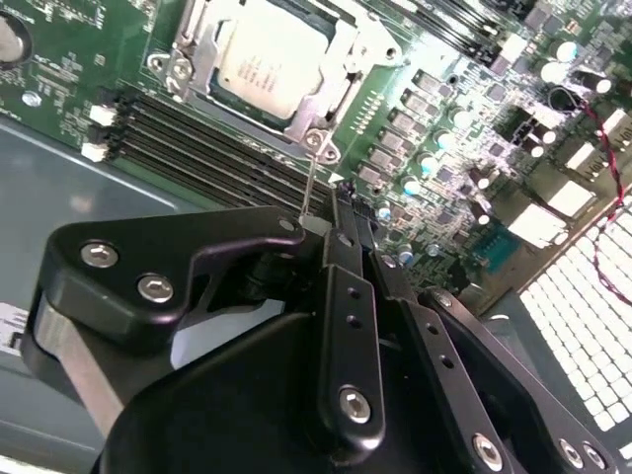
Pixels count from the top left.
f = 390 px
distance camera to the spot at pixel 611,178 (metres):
0.18
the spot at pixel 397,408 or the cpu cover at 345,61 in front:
spot at pixel 397,408
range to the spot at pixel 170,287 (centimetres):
7
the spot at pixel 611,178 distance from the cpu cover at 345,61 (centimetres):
14
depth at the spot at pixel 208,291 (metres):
0.09
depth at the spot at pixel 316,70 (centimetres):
18
